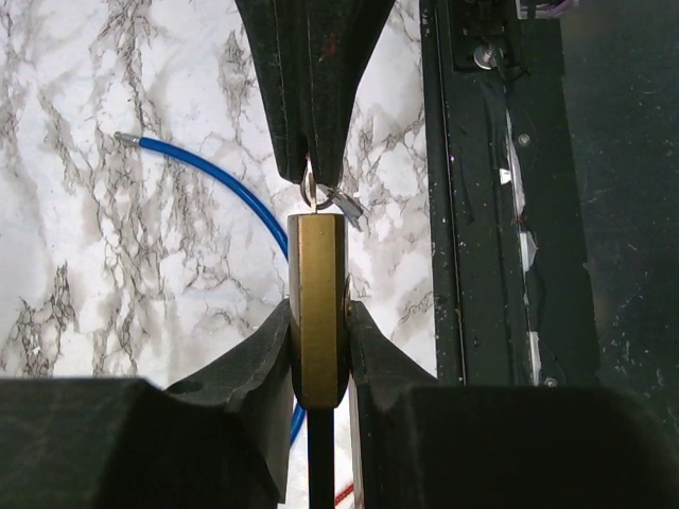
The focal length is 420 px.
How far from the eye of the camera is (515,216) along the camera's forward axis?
41.1 centimetres

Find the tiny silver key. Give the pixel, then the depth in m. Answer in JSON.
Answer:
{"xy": [314, 193], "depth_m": 0.113}

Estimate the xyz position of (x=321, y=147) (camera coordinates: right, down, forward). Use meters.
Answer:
(-0.005, -0.027, 0.102)

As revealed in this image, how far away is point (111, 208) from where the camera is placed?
0.434 meters

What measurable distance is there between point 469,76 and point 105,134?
0.397 m

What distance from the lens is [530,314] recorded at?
1.294 feet

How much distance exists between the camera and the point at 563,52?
435 mm

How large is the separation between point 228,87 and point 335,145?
40.1 centimetres

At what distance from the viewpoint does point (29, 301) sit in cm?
42.3

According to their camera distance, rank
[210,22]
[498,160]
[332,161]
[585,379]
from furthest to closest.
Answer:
1. [210,22]
2. [498,160]
3. [585,379]
4. [332,161]

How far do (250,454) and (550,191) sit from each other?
1.369 feet

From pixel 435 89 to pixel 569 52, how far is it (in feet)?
0.481

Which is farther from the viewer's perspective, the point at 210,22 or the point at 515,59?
the point at 210,22

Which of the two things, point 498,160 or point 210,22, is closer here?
point 498,160

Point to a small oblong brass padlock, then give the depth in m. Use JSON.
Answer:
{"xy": [317, 264], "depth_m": 0.092}

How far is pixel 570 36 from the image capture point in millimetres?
437

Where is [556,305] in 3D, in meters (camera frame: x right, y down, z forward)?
(0.204, 0.044, 0.394)

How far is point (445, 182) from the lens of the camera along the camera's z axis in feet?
1.386

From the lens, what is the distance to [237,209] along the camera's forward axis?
0.427 meters
